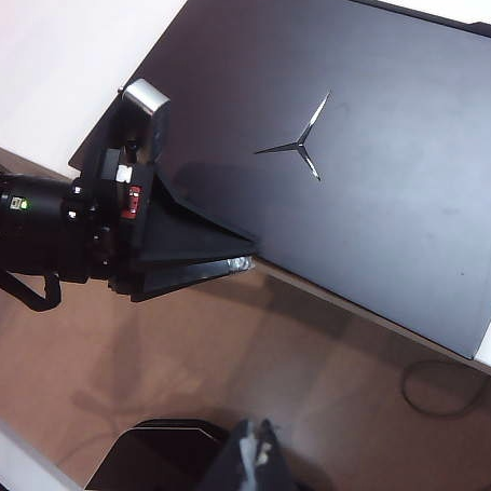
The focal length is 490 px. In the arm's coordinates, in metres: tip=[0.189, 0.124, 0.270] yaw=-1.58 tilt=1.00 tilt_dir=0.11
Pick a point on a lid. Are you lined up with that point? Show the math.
Lid: pixel (399, 179)
Spot straight below the gripper: (392, 462)
Gap right in the image ≈ 0.038 m
Gap up in the image ≈ 0.186 m
Image right, in the arm's axes = (cos(yaw), sin(yaw)) = (cos(-1.58), sin(-1.58)) = (-0.009, -1.000)
Image up, in the arm's axes = (-sin(yaw), cos(yaw)) = (1.000, -0.009)
Move = gap right · image right + gap up · image up = 0.038 · (-0.009, -1.000) + 0.186 · (1.000, -0.009) = (0.186, -0.040) m
Target = tip + move = (0.189, 0.124) + (0.186, -0.040) = (0.375, 0.084) m
Length of the move = √(0.186² + (-0.040)²) = 0.190 m
Lined up (within 0.02 m)? 0.190 ≥ 0.02, so no
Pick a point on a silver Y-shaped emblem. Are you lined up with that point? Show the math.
Silver Y-shaped emblem: pixel (301, 145)
Spot straight below the gripper: (392, 462)
Gap right in the image ≈ -0.036 m
Gap up in the image ≈ 0.224 m
Image right, in the arm's axes = (cos(yaw), sin(yaw)) = (cos(-1.58), sin(-1.58)) = (-0.009, -1.000)
Image up, in the arm's axes = (-sin(yaw), cos(yaw)) = (1.000, -0.009)
Move = gap right · image right + gap up · image up = -0.036 · (-0.009, -1.000) + 0.224 · (1.000, -0.009) = (0.224, 0.034) m
Target = tip + move = (0.189, 0.124) + (0.224, 0.034) = (0.413, 0.158) m
Length of the move = √(0.224² + 0.034²) = 0.227 m
Lined up (within 0.02 m)? 0.227 ≥ 0.02, so no
